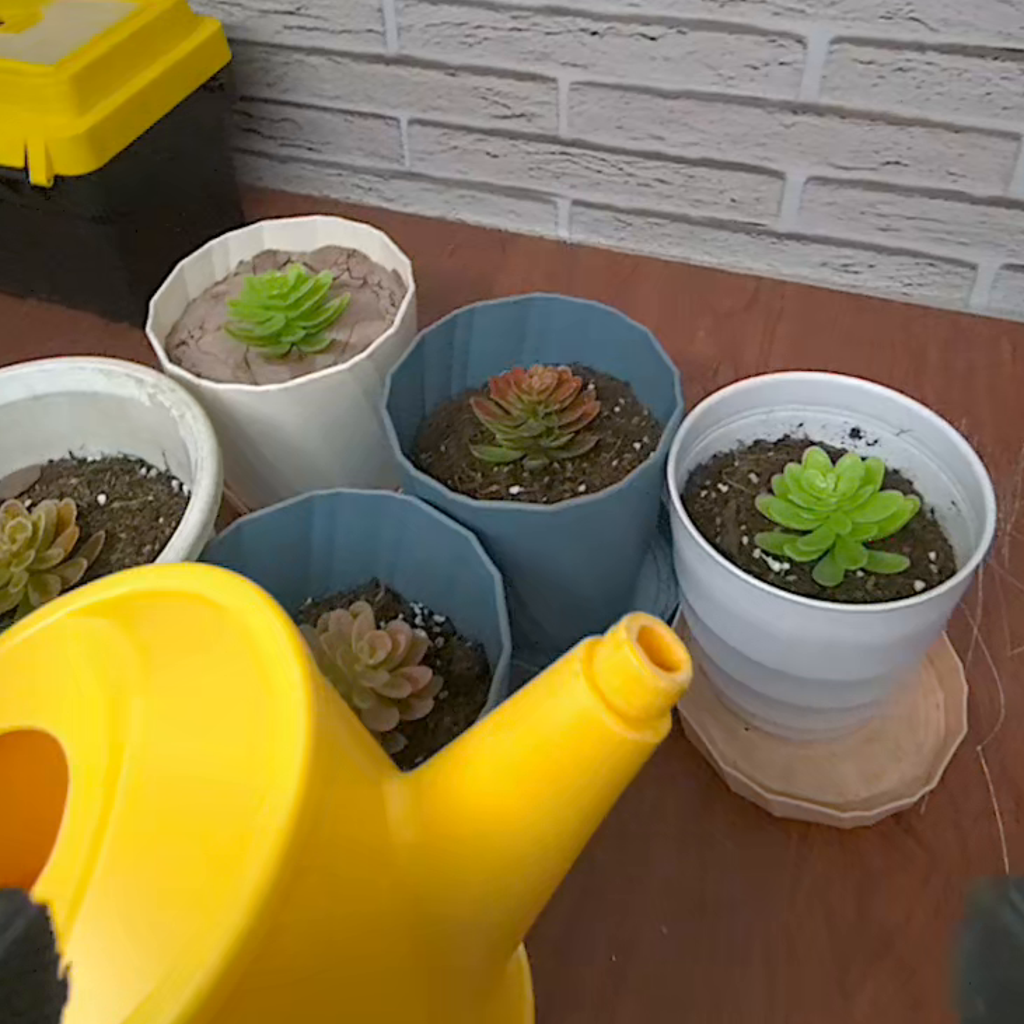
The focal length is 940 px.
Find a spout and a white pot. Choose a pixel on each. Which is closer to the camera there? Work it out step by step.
Spout: pixel (509, 799), depth ≈ 17.7 cm
White pot: pixel (807, 659), depth ≈ 37.2 cm
Compare the depths: 17.7 < 37.2
Closer: spout
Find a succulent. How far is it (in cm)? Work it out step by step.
Pixel: (827, 507)
Opposite edges: (756, 503), (896, 530)
Span in pixels = √((896 - 756)² + (530 - 503)²) = 143 px
Actual span ≈ 5.8 cm
Depth = focal length × actual span / span in pixels = 940 × 5.8 / 143 = 38.1 cm
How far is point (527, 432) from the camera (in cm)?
44.6
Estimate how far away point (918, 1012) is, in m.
0.369
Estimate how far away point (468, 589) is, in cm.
39.0
